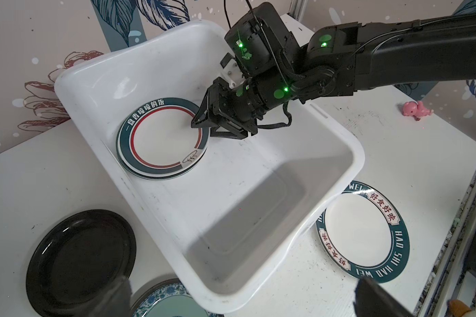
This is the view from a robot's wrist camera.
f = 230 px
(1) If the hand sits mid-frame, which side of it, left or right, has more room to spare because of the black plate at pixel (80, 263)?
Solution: Right.
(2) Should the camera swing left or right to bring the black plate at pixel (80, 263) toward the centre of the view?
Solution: Left.
